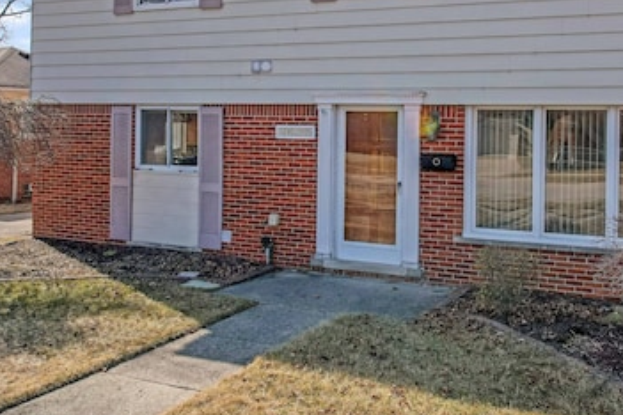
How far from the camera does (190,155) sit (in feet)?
33.9

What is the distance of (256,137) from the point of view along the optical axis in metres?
9.61

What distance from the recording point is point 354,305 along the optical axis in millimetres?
7425

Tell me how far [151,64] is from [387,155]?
4.02 meters

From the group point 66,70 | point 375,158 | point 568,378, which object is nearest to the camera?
point 568,378

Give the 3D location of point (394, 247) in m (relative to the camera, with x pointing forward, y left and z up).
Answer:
(8.82, -1.10, -0.52)

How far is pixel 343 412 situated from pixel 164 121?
6.95 metres

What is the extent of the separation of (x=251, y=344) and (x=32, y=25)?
7.77 metres

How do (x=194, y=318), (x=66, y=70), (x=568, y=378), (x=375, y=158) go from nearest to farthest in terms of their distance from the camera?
(x=568, y=378)
(x=194, y=318)
(x=375, y=158)
(x=66, y=70)

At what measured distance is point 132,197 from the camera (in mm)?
10851

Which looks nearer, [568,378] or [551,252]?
[568,378]

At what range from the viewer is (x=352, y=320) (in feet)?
22.2

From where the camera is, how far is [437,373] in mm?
5273

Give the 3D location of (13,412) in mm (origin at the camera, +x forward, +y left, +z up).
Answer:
(4864, 1985, -1367)

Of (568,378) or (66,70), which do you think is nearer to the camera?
(568,378)

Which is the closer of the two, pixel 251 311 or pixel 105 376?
pixel 105 376

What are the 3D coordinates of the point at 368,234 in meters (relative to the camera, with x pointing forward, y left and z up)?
(9.05, -0.77, -0.36)

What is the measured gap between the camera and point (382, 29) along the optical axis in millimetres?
8491

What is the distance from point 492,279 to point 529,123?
2.05m

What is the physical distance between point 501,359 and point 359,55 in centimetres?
461

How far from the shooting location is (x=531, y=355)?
5.56 metres

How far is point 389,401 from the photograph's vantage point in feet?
15.6

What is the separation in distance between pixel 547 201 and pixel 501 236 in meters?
0.70
